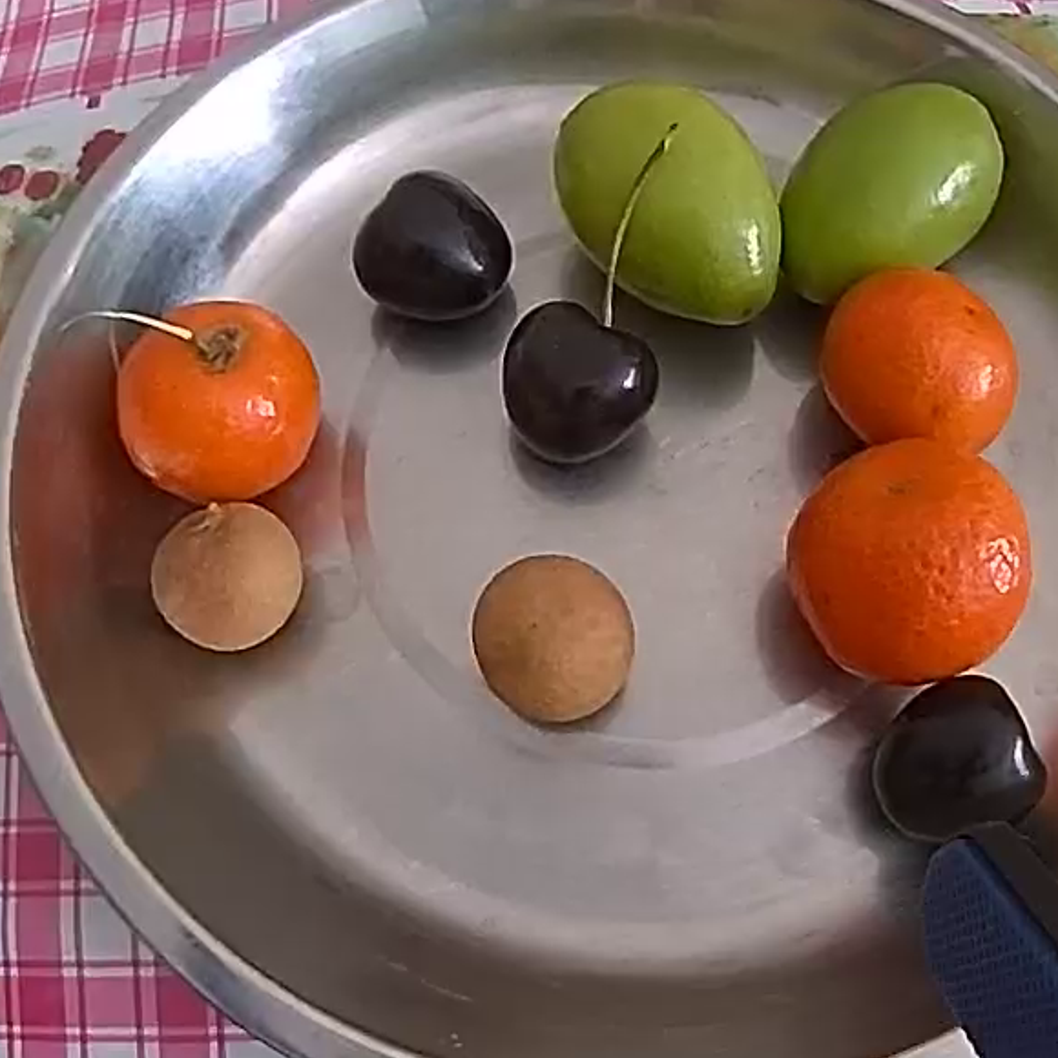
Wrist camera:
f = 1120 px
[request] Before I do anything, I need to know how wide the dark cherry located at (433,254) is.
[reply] 2.9 cm
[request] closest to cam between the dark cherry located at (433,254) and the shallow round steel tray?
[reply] the shallow round steel tray
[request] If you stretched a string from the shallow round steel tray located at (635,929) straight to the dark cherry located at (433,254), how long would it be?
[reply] 12.8 cm
